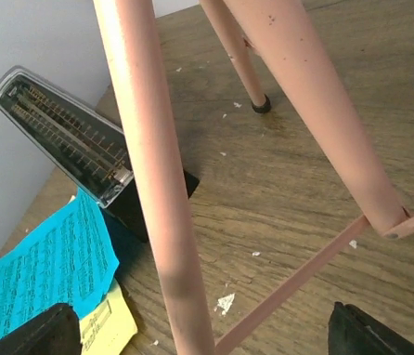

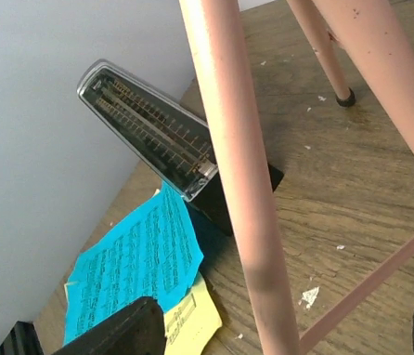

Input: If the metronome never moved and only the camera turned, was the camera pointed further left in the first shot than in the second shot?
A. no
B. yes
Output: A.
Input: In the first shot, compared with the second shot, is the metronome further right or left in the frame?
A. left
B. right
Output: A.
